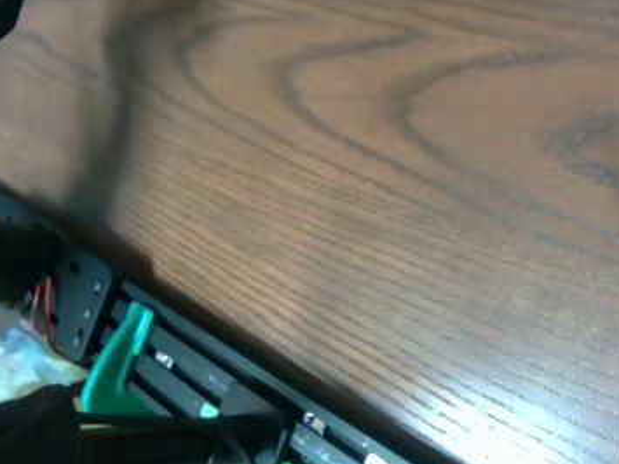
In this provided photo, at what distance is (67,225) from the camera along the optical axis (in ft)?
1.60

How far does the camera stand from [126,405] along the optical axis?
0.37 metres

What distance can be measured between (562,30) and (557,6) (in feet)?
0.05

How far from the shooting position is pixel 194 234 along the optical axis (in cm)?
39.4

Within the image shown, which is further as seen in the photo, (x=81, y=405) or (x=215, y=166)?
(x=215, y=166)

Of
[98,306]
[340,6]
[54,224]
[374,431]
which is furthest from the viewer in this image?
[54,224]

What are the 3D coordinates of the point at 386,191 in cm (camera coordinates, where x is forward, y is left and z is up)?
(31.2, -4.3, 2.3)

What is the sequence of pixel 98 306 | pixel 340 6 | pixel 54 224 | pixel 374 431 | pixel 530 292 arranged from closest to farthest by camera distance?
pixel 530 292, pixel 374 431, pixel 340 6, pixel 98 306, pixel 54 224

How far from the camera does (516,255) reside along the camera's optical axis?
0.862ft

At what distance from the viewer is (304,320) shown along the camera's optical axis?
326 mm

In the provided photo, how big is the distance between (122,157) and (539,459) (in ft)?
1.21

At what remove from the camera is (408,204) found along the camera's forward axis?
0.30m

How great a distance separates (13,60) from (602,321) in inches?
24.39

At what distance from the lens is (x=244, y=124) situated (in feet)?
1.27

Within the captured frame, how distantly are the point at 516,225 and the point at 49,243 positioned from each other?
0.34 meters

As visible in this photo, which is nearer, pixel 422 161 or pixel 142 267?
pixel 422 161

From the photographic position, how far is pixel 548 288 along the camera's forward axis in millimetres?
251

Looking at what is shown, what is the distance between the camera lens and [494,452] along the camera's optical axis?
25.1 cm

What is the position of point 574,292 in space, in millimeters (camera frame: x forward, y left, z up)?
(245, -118, -27)

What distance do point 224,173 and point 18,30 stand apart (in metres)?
0.39

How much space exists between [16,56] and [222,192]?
37.0cm

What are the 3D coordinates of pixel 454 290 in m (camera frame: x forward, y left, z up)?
(0.278, -0.072, -0.029)

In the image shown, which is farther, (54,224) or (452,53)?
(54,224)
